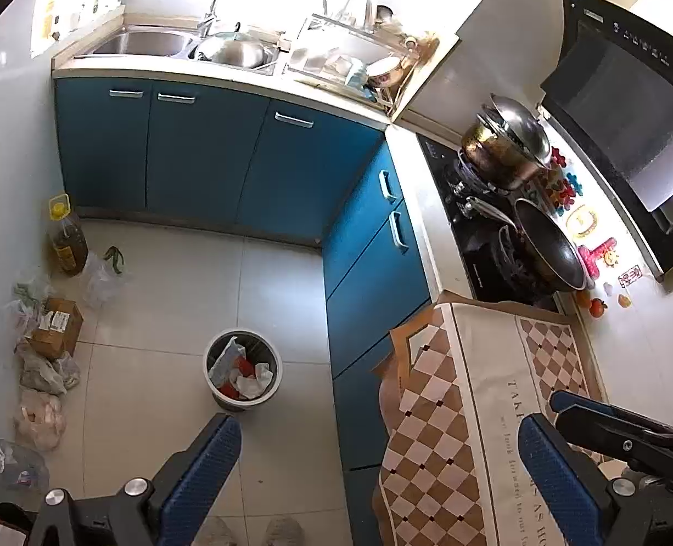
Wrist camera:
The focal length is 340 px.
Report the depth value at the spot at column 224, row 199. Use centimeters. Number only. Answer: 125
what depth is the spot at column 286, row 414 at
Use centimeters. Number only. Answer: 111
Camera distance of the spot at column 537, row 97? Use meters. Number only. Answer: 0.97
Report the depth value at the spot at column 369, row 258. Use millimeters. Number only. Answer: 1035
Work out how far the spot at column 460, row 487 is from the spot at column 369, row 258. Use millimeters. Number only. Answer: 710
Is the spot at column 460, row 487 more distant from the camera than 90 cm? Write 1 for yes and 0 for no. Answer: 0
